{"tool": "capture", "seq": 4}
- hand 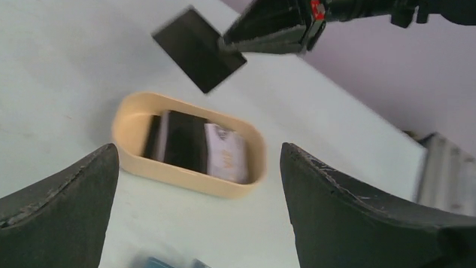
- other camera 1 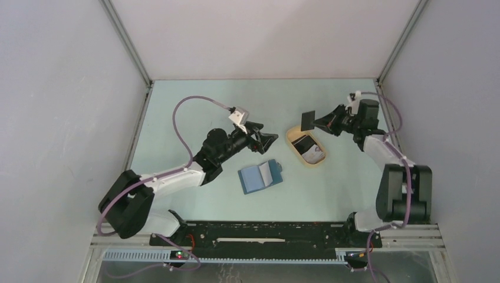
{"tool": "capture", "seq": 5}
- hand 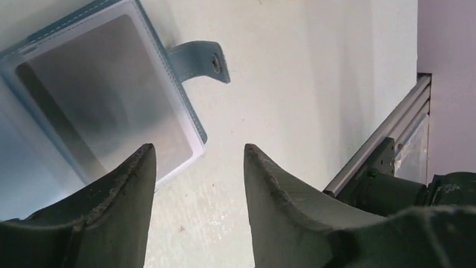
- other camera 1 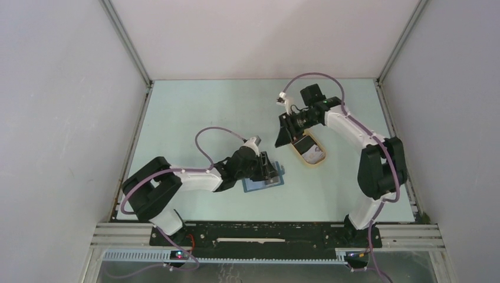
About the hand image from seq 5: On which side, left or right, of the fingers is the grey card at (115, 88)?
Left.
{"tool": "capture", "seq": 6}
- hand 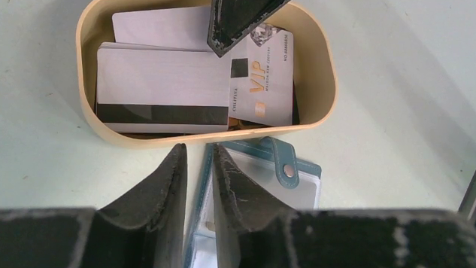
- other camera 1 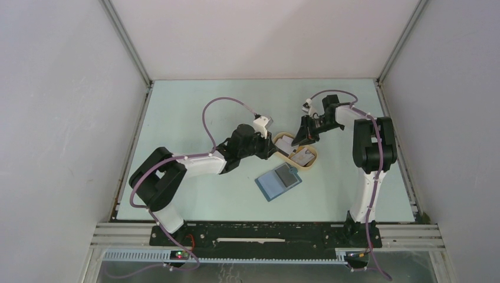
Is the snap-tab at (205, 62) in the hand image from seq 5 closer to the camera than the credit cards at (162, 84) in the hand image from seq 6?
Yes.
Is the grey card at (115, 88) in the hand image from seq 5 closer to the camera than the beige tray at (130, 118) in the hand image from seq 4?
Yes.
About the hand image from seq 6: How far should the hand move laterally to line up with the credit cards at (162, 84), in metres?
Left 0.024 meters.
